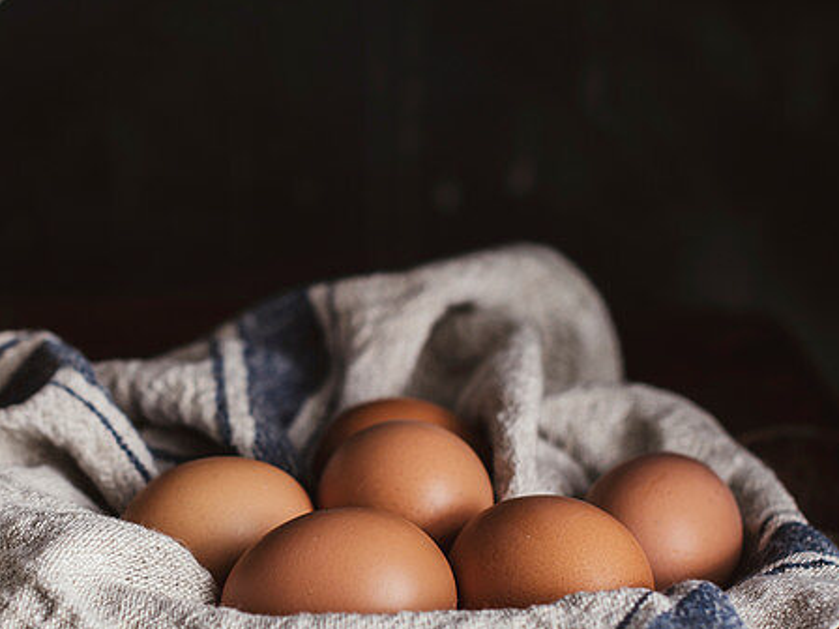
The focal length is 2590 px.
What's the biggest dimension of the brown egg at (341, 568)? It comes to about 5.7cm.
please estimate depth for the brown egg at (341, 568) Around 66.7cm.
